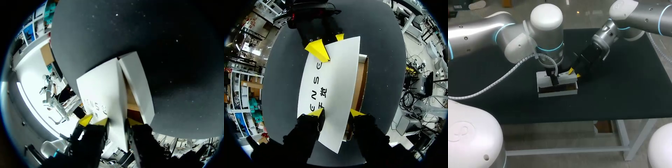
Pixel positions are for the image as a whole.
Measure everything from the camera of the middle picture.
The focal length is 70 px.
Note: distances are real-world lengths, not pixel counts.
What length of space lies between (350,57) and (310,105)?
4.20 inches

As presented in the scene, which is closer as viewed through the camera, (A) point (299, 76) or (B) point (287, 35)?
(A) point (299, 76)

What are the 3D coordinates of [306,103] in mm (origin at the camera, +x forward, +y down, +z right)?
(135, 43, -60)

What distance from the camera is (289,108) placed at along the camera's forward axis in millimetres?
219

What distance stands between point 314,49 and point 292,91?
0.187 meters

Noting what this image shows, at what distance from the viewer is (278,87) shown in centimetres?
24.5

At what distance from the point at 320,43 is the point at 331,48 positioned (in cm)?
2.5

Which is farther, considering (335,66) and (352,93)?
(335,66)

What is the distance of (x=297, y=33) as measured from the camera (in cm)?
24.7

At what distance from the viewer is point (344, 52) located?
10.3 centimetres

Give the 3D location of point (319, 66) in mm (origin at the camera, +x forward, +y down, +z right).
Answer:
(125, -27, -30)

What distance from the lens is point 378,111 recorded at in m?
0.153

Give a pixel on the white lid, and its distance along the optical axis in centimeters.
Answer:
[336,80], 10.0 centimeters

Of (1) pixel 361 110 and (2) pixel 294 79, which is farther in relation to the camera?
(2) pixel 294 79

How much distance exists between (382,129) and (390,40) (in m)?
0.265

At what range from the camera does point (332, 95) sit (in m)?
0.100

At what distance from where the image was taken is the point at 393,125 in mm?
137

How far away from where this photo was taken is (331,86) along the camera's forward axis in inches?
4.09
